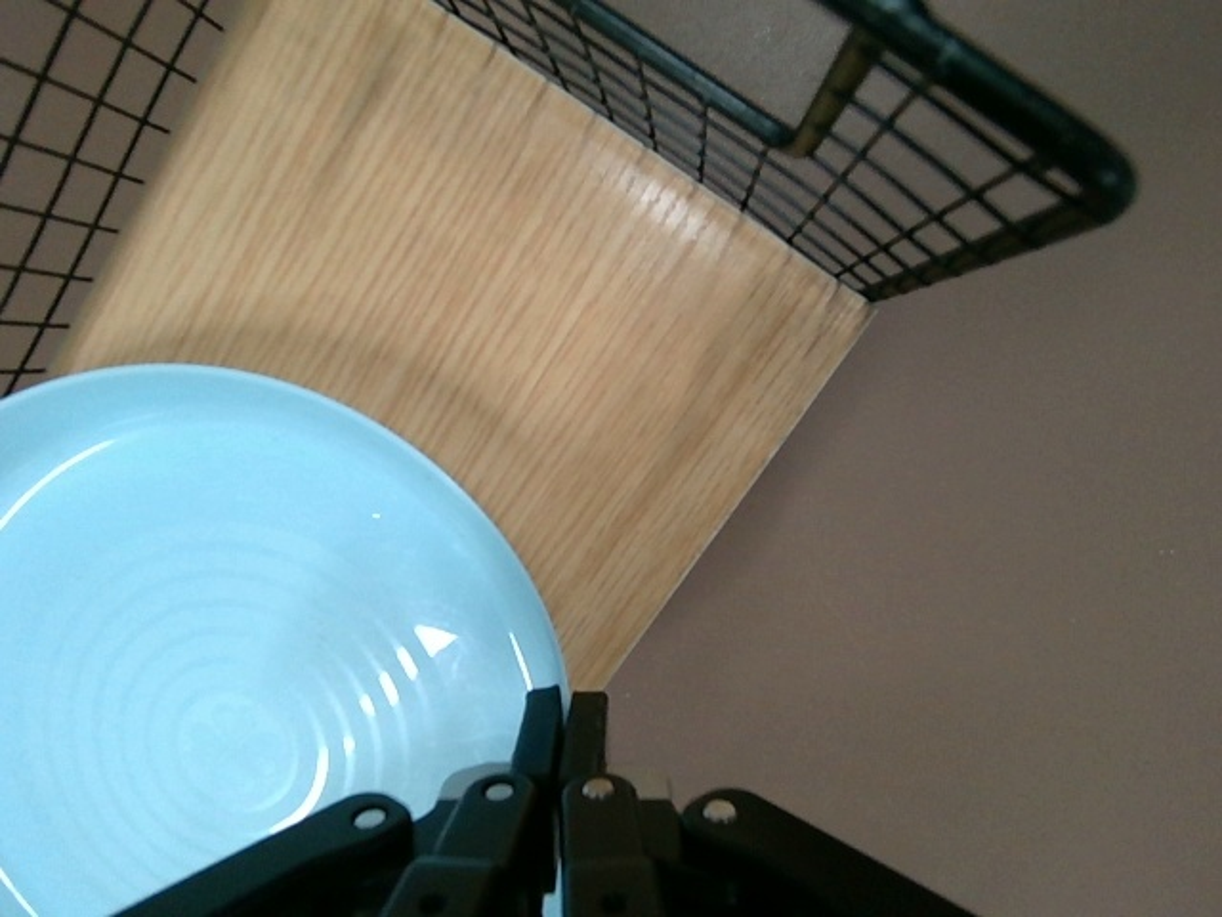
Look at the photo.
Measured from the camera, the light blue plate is 0.168m away.
